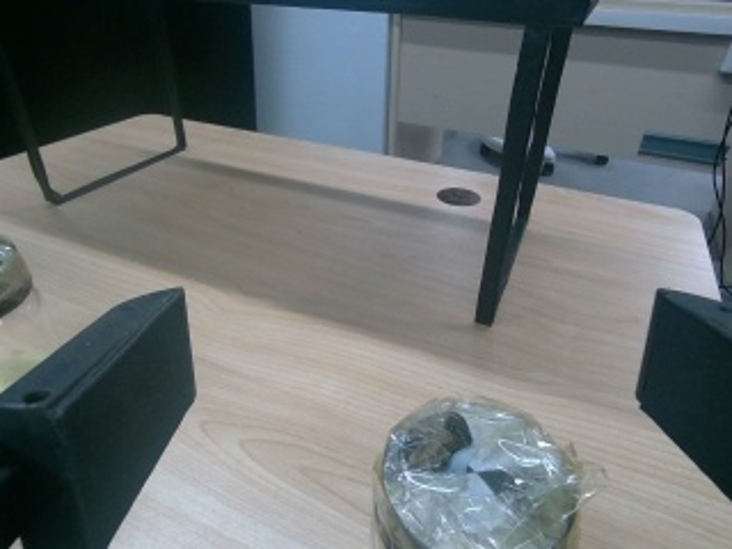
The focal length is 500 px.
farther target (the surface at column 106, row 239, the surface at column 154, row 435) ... the surface at column 106, row 239
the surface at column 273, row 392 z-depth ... 37.0 centimetres
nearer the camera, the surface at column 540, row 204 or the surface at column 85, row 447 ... the surface at column 85, row 447
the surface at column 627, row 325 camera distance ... 44.4 centimetres
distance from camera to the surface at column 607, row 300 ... 47.6 centimetres
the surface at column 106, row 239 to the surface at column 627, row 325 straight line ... 54.9 centimetres
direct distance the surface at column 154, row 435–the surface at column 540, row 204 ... 65.2 centimetres
